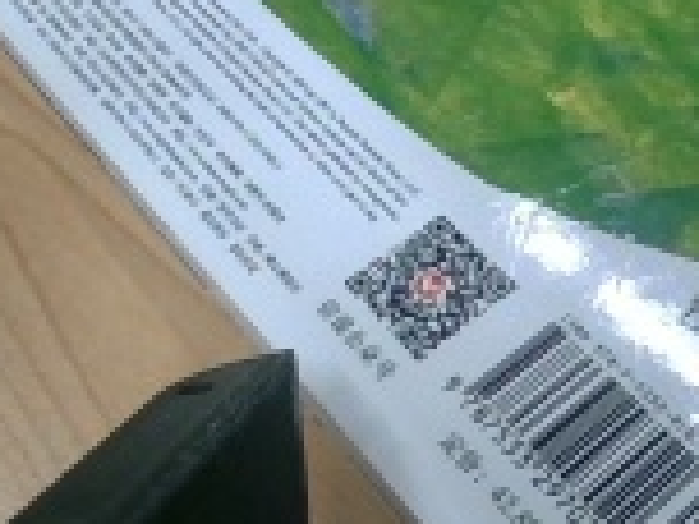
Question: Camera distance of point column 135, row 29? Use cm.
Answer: 15.6 centimetres

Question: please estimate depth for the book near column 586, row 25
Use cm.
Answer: 13.4 centimetres

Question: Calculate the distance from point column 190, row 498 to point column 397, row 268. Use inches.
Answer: 2.0 inches

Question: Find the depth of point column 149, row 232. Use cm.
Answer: 14.9 centimetres

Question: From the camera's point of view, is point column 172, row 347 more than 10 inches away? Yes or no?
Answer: no

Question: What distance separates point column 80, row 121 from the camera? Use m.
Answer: 0.151 metres

